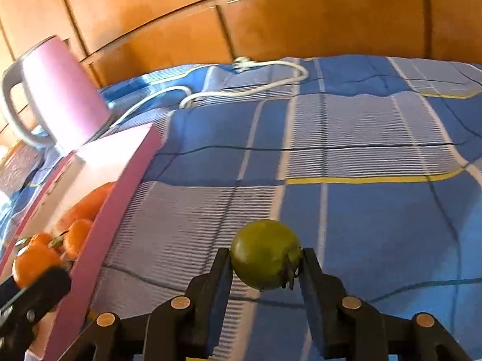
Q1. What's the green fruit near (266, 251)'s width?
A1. 0.03 metres

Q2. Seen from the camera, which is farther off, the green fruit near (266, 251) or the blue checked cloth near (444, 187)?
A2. The blue checked cloth

